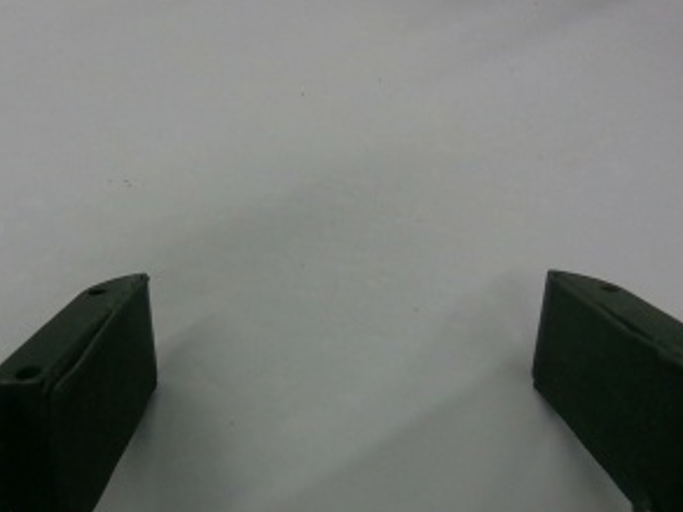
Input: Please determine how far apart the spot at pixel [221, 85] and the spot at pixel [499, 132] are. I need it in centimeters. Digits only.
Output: 8.1
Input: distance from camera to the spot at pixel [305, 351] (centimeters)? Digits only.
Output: 10.8
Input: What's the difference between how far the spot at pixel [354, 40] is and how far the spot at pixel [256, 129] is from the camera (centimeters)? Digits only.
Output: 2.2
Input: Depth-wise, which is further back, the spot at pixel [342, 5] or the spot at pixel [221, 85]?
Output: spot at pixel [342, 5]
